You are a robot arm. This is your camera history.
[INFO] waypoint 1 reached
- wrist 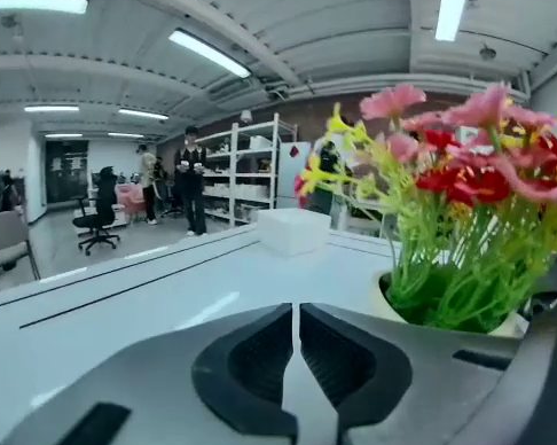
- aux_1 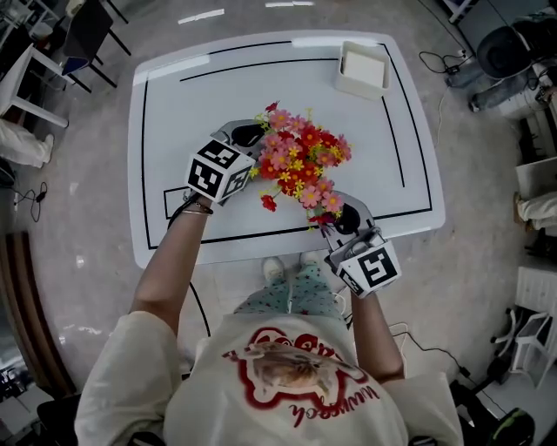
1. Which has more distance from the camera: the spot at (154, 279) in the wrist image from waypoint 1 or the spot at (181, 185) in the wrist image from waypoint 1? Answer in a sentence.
The spot at (181, 185) in the wrist image from waypoint 1 is further.
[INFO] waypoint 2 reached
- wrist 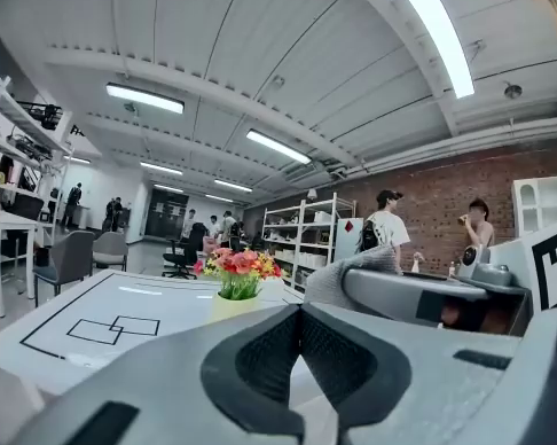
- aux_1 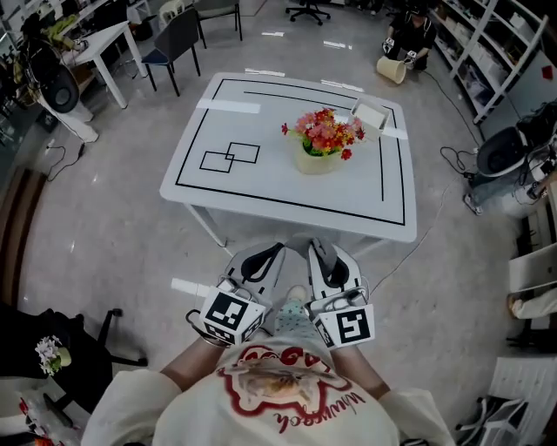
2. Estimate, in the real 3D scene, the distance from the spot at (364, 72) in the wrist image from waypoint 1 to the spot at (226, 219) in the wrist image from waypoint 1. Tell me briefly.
Around 4.1 metres.
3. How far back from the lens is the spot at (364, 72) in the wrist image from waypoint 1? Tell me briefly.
Looks like 2.1 metres.
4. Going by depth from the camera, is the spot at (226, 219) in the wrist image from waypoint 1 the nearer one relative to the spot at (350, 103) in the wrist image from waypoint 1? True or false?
false
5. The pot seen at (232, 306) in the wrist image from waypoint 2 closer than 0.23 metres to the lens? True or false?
false
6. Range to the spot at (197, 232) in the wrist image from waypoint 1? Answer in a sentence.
I'd say 2.9 metres.
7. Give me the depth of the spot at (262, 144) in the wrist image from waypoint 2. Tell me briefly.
3.6 metres, roughly.
